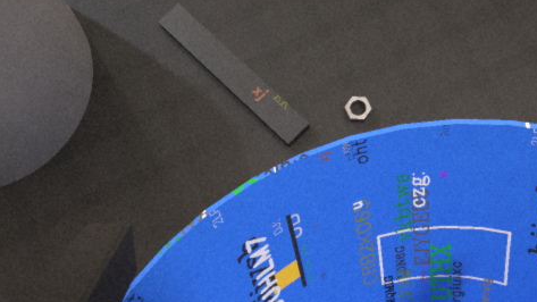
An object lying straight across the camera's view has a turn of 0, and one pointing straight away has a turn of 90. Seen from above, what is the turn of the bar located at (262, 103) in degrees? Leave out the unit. 46
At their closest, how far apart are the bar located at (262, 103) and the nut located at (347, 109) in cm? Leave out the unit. 1.6
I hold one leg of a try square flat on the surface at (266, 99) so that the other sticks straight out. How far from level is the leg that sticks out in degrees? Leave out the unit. 90
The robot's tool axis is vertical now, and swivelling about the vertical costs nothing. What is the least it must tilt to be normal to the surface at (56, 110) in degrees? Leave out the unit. 85
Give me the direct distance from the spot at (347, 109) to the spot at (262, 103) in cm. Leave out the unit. 3.6
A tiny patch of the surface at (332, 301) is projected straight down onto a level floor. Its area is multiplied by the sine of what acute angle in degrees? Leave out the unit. 33
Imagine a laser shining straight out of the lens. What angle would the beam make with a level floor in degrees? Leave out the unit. 71
